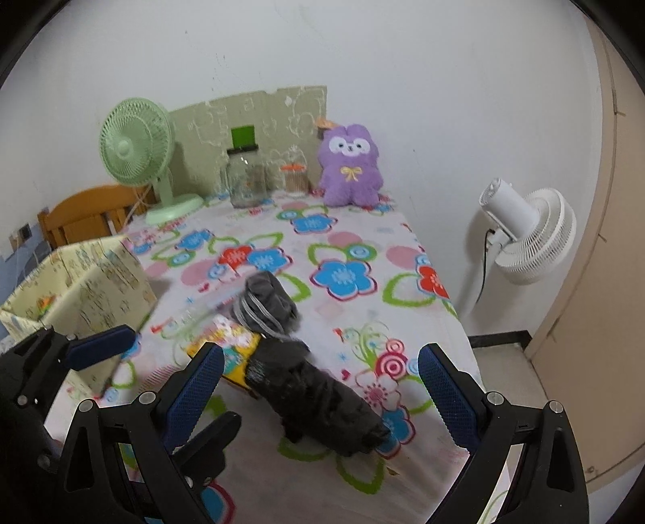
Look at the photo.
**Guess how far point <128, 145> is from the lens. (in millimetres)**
346

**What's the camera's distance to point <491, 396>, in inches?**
2.5

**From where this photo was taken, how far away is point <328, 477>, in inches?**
4.8

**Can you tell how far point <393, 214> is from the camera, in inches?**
18.6

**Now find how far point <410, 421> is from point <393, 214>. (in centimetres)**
40.2

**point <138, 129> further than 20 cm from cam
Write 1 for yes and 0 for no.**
1

